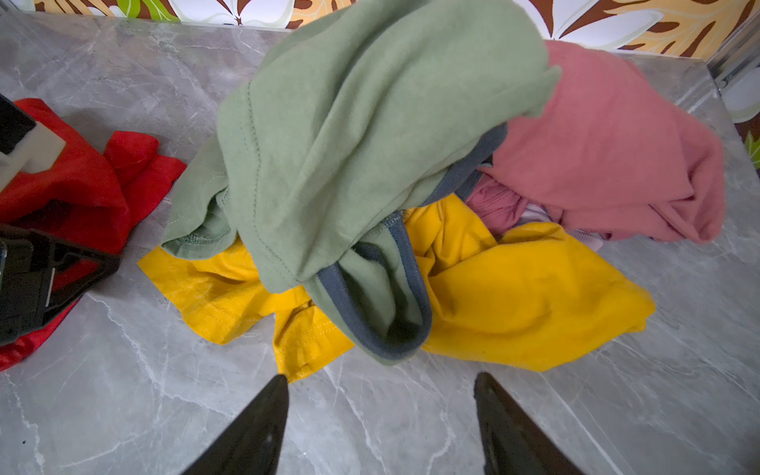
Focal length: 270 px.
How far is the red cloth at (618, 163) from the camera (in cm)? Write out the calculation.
Actual span ≈ 13.5 cm
Edges: (586, 230), (655, 91)
Span in the image = sqrt((655 - 586)^2 + (230 - 91)^2) = 155 px
Depth = focal length * actual span / span in the image = 270 * 13.5 / 155 = 23.5 cm
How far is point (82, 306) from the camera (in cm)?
25.0
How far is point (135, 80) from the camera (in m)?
0.379
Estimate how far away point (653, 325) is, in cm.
22.1
